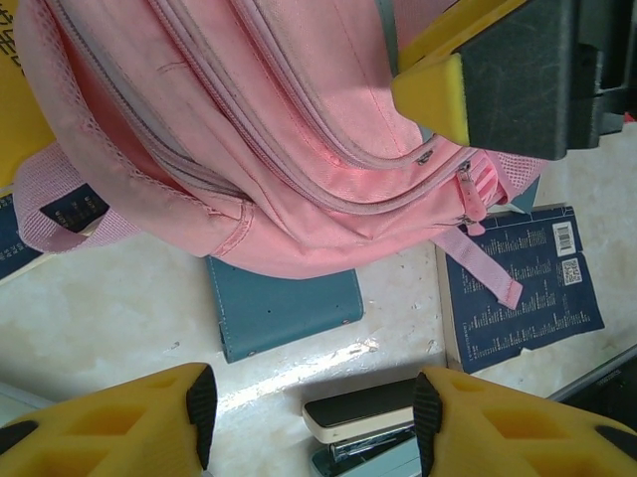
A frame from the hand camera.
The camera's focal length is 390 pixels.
Input: Q: distance between the surface at (x=615, y=461) and the surface at (x=160, y=40)?
(a) 6.5 inches (b) 3.5 inches
Output: a
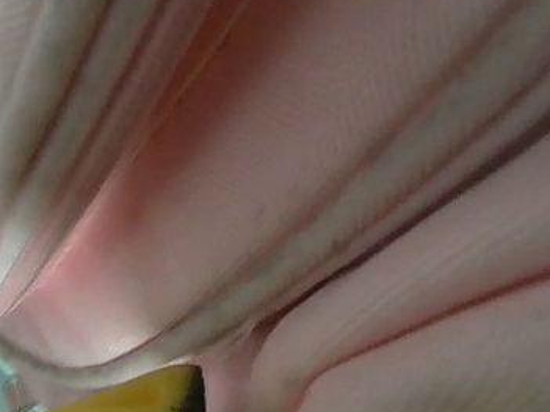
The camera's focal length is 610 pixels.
Input: Q: distance between the surface at (x=317, y=339) and the surface at (x=405, y=386)?
Output: 0.5 inches
